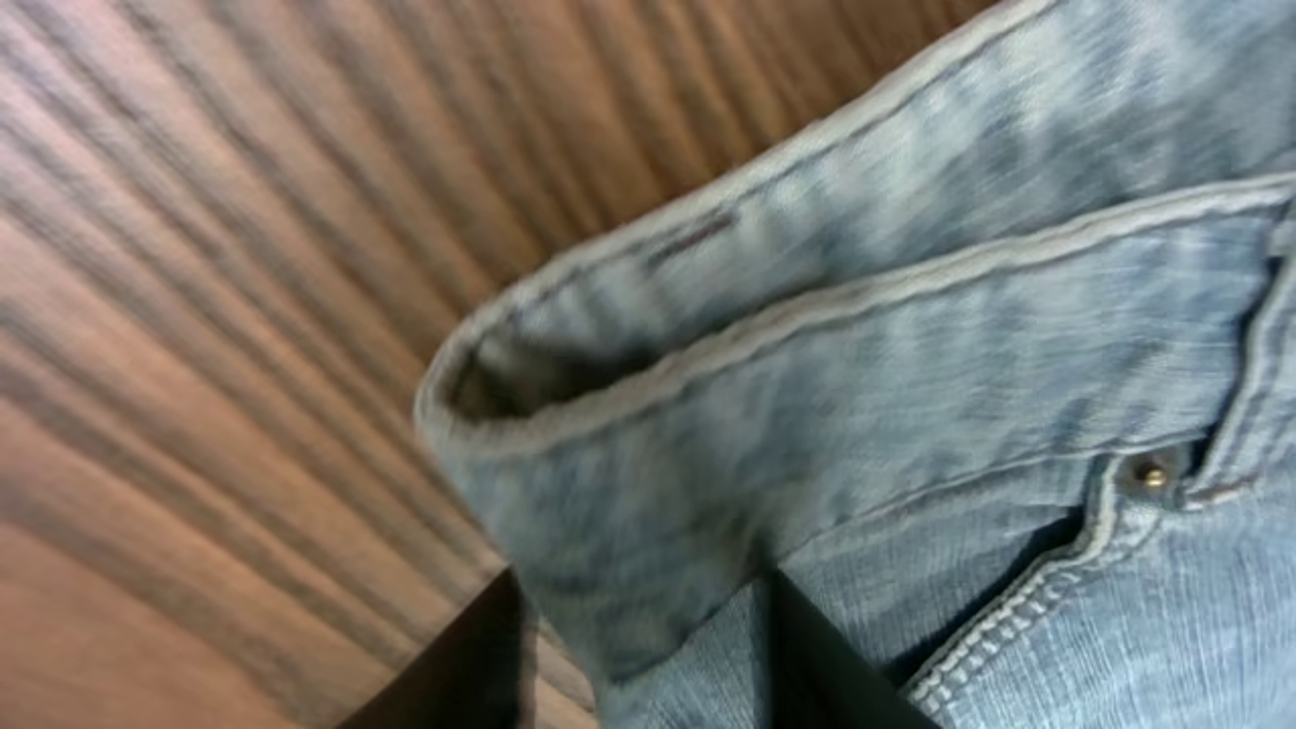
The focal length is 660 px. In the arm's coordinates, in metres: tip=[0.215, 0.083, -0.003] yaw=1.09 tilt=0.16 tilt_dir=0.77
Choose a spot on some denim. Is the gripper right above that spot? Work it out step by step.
Denim: pixel (853, 381)
Where the gripper would land: (636, 560)
Gap right in the image ≈ 0.030 m
Gap up in the image ≈ 0.029 m
Image right, in the arm's axes = (cos(yaw), sin(yaw)) = (cos(1.09), sin(1.09)) = (0.462, 0.887)
Image up, in the arm's axes = (-sin(yaw), cos(yaw)) = (-0.887, 0.462)
Move = gap right × image right + gap up × image up = 0.030 × (0.462, 0.887) + 0.029 × (-0.887, 0.462) = (-0.012, 0.040) m
Goal = tip + move = (0.215, 0.083) + (-0.012, 0.040) = (0.203, 0.123) m
Distance to move = √((-0.012)² + 0.040²) = 0.042 m
Lined up (within 0.02 m)? 0.042 ≥ 0.02, so no
